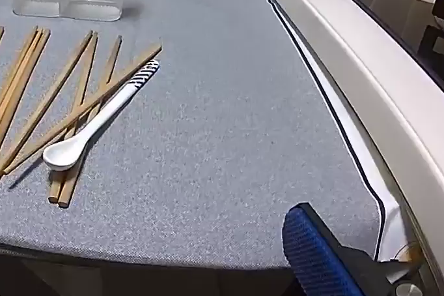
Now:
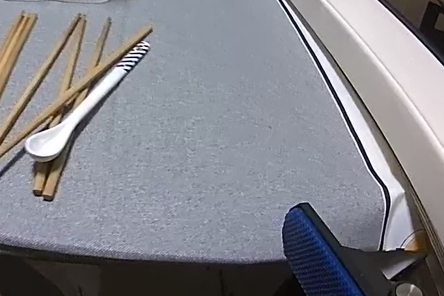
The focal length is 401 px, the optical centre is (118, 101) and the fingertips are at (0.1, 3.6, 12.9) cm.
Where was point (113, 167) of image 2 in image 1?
[125, 177]
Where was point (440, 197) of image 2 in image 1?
[433, 212]
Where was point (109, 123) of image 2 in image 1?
[120, 136]
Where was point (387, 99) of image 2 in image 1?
[384, 118]
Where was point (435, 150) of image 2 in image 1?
[428, 167]
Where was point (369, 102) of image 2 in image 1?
[366, 121]
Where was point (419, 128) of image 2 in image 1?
[414, 146]
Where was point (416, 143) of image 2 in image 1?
[411, 160]
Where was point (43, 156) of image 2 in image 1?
[59, 165]
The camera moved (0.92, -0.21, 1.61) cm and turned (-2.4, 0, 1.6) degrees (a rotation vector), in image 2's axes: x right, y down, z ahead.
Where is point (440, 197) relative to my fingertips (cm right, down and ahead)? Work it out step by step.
Same point in image 1: (433, 212)
Lens distortion: too large to triangulate
Depth ≈ 18.9 cm
Right of the camera ≈ 20.6 cm
Down from the camera ≈ 6.2 cm
From the fingertips = (right, down, depth) − fingertips = (20.6, 6.2, 18.9) − (0.1, 3.6, 12.9) = (20.5, 2.6, 6.0) cm
Would the fingertips close on that exact spot? no
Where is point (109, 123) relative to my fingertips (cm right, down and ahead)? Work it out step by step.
Same point in image 1: (120, 136)
Lens distortion: small
With the camera's turn undone = (120, 136) rotated by (2.4, 0, -1.6) degrees = (121, 119)
Parallax in x = 121 − 109 = 12 px
Pixels from centre = 121 − 118 = 3 px
Depth = (focal length × move right − pixels from centre × move ahead) / parallax = (401 × 0.92 − 3 × 1.61) / 12 = (368.92 − 4.83) / 12 = 364.09 / 12 = 30.3 cm
Right of the camera = (x − centre x) × depth / focal length = (109 − 118) × 30.3 / 401 = -0.7 cm
Down from the camera = (y − centre y) × depth / focal length = (123 − 101) × 30.3 / 401 = 1.7 cm
From the fingertips = (right, down, depth) − fingertips = (-0.7, 1.7, 30.3) − (0.1, 3.6, 12.9) = (-0.8, -1.9, 17.4) cm
Would the fingertips close on that exact spot? no
